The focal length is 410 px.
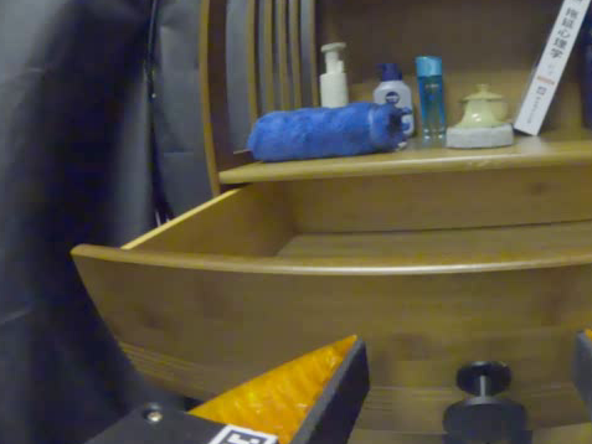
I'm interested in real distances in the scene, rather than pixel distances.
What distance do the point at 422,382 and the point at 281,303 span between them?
0.07 meters

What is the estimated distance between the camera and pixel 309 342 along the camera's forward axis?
17.8 cm

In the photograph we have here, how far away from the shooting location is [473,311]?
14.2cm

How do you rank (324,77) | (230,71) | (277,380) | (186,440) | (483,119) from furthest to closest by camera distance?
(230,71) → (324,77) → (483,119) → (277,380) → (186,440)

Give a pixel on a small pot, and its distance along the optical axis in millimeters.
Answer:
(482, 115), 378 millimeters

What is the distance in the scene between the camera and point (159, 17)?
75.3 cm

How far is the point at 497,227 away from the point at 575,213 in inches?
3.84

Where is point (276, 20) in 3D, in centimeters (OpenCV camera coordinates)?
(-5.8, -33.5, 54.8)

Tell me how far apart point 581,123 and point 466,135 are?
0.34 meters

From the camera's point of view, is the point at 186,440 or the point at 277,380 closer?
the point at 186,440

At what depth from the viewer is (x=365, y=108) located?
0.43 m

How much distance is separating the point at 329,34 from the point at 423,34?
6.95 inches

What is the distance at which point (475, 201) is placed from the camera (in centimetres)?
43.0

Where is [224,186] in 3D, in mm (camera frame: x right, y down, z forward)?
(-80, -41, 437)

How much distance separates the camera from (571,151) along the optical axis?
29.8 centimetres

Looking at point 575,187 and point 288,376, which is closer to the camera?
point 288,376

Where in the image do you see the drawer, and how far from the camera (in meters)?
[473, 315], 0.142 meters

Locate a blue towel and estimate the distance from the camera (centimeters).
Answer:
[325, 132], 43.1 centimeters

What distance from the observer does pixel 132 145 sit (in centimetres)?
77.1

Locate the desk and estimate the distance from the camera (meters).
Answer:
(586, 150), 0.294 meters

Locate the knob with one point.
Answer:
(483, 380)

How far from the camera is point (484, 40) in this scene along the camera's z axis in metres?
0.57
